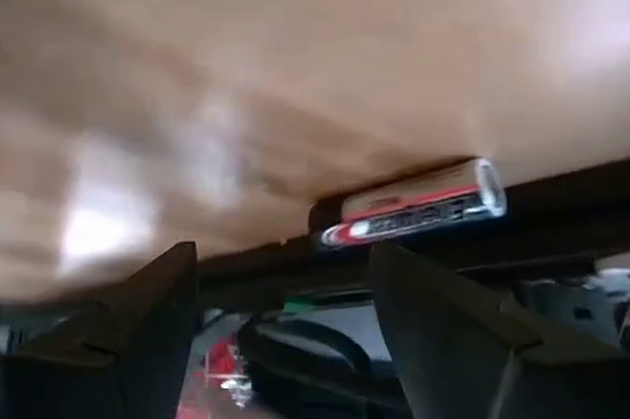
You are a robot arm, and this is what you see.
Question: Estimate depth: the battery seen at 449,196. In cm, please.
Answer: roughly 10.6 cm

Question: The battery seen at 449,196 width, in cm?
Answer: roughly 1.3 cm

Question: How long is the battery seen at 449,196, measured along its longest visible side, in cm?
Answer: roughly 3.9 cm

